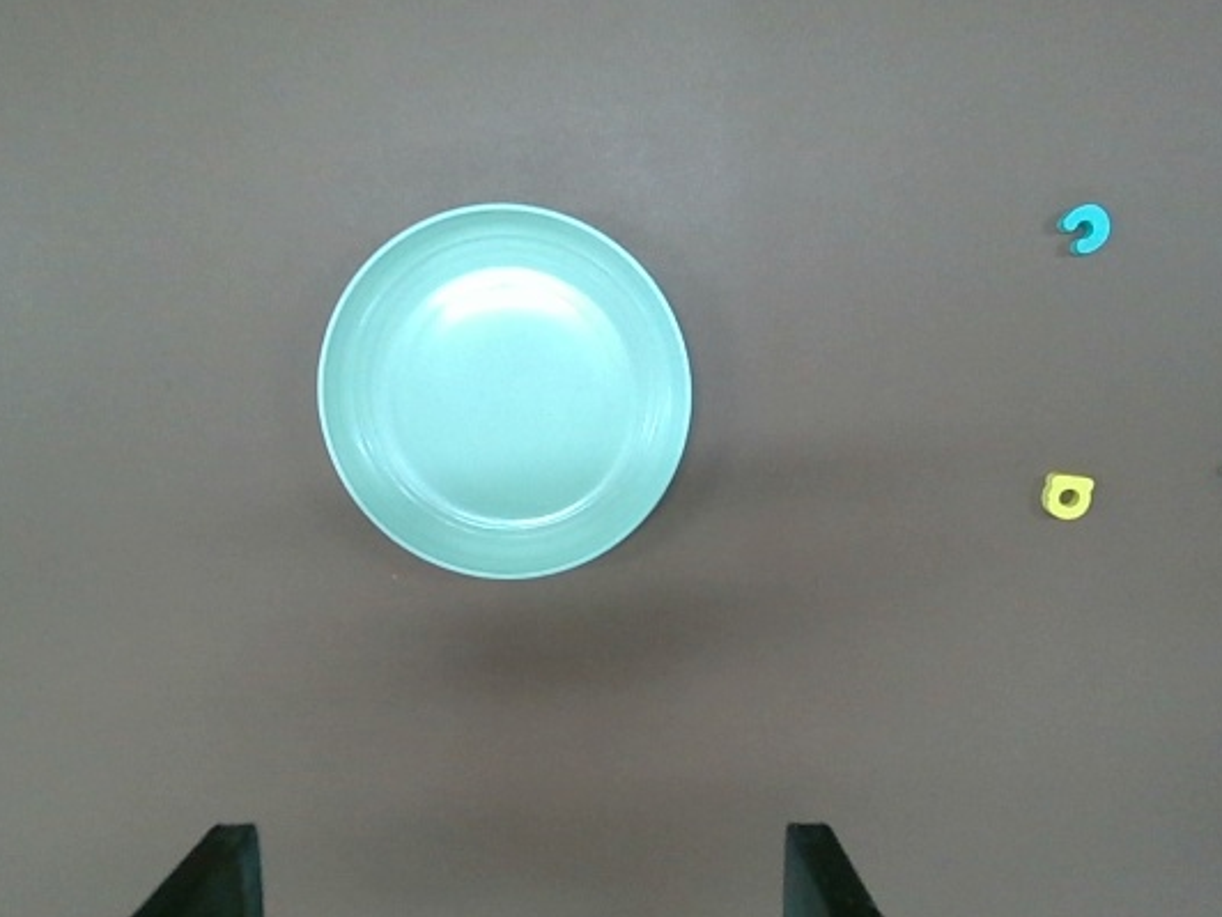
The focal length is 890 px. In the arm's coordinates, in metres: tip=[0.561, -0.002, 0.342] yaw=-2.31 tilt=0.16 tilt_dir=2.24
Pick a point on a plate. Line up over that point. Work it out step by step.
Plate: at (506, 375)
Going straight down, the gripper lands at: (578, 469)
Error right in the picture ~ -0.038 m
Error up in the picture ~ 0.053 m
Picture right, in the arm's axes = (cos(yaw), sin(yaw)) = (cos(-2.31), sin(-2.31)) = (-0.674, -0.739)
Picture up, in the arm's axes = (-sin(yaw), cos(yaw)) = (0.739, -0.674)
Move = error right * picture right + error up * picture up = -0.038 * (-0.674, -0.739) + 0.053 * (0.739, -0.674) = (0.065, -0.008) m
Goal = tip + move = (0.561, -0.002) + (0.065, -0.008) = (0.626, -0.010) m
Distance to move = sqrt(0.065**2 + (-0.008)**2) = 0.065 m
Already lined up (within 0.02 m)? 0.065 >= 0.02, so no
